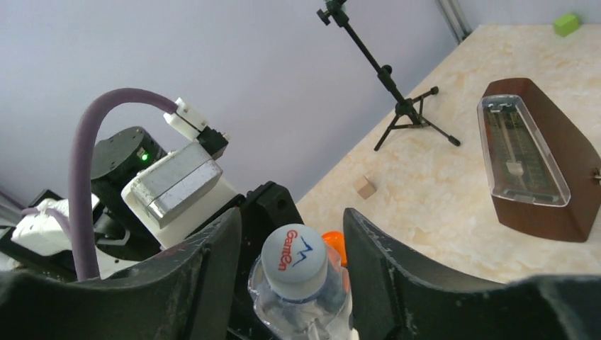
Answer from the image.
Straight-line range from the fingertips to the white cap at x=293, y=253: 18mm.
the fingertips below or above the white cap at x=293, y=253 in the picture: Above.
